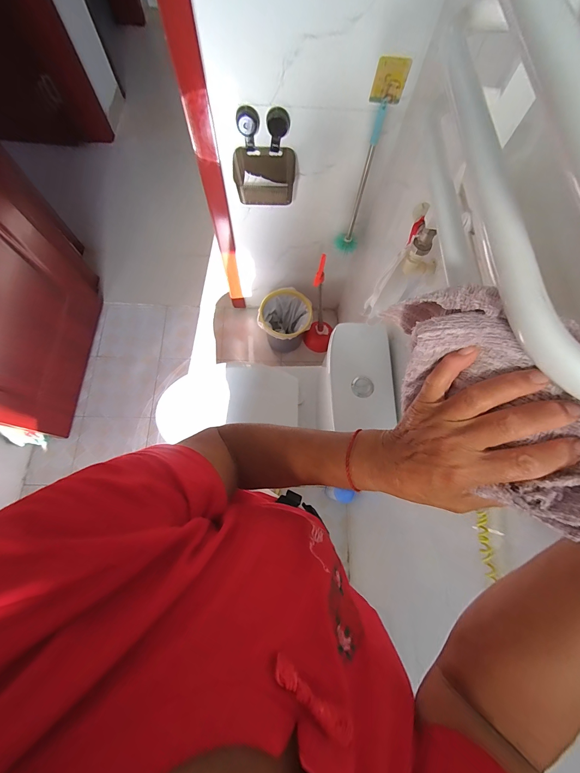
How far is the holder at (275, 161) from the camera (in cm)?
85.4
